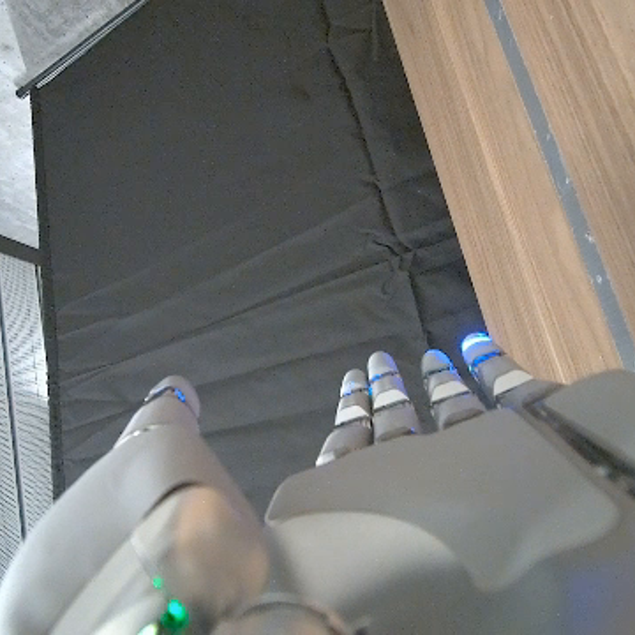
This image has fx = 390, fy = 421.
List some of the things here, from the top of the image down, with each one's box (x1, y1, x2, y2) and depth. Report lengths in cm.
- black fabric backdrop: [34, 0, 483, 512], 74.2 cm
- brown wooden panel: [385, 0, 619, 381], 32.1 cm

